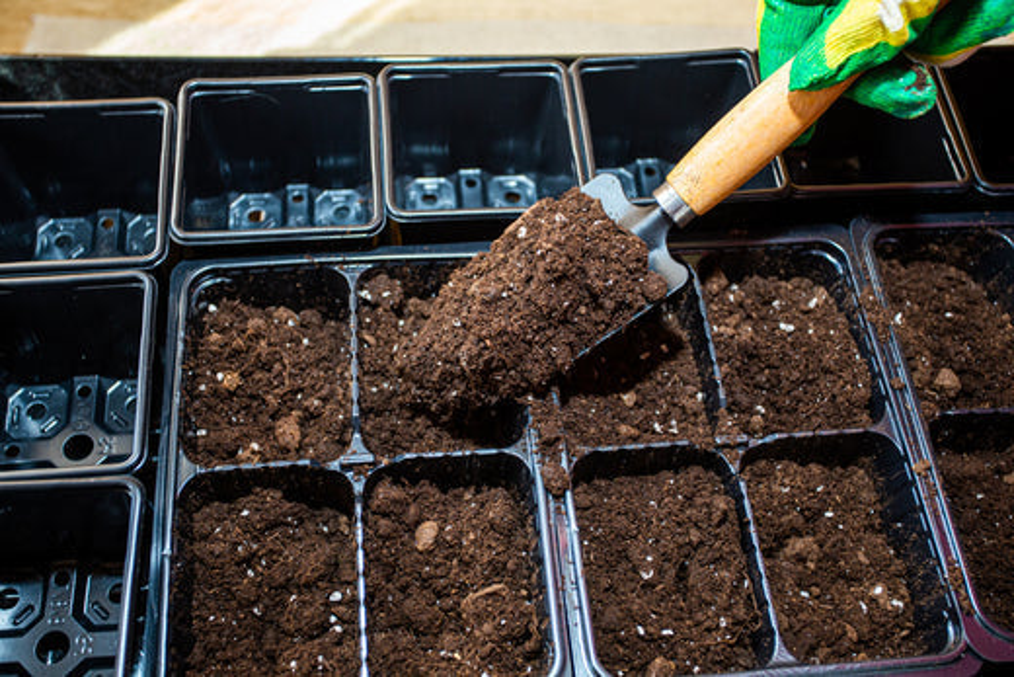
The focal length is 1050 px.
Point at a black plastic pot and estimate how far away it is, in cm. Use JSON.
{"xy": [662, 114], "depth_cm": 53.6}
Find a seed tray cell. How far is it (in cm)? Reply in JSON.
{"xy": [849, 553], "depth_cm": 43.9}
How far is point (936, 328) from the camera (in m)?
0.485
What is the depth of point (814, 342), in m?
0.471
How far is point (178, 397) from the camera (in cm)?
43.3
